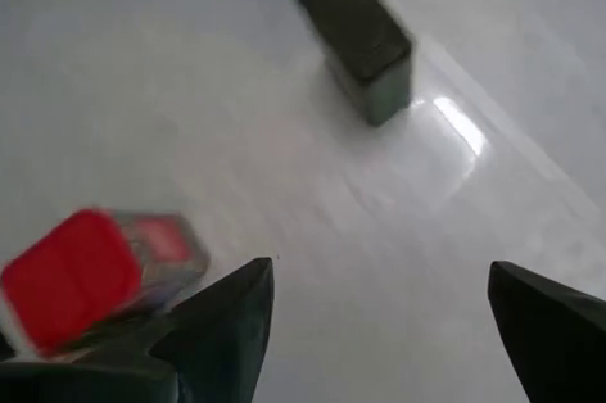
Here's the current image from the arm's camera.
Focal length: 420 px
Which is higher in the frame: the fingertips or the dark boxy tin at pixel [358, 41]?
The dark boxy tin at pixel [358, 41].

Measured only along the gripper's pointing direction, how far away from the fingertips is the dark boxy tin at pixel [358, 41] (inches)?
3.7 inches.

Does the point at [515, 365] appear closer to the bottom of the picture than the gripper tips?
Yes.

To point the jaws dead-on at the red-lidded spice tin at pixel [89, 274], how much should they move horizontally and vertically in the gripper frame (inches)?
5.0 inches left and 1.6 inches down.

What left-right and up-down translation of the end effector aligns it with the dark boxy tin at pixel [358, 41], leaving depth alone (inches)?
0.2 inches left and 2.3 inches up.

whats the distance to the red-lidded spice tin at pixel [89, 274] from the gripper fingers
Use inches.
5.9 inches.

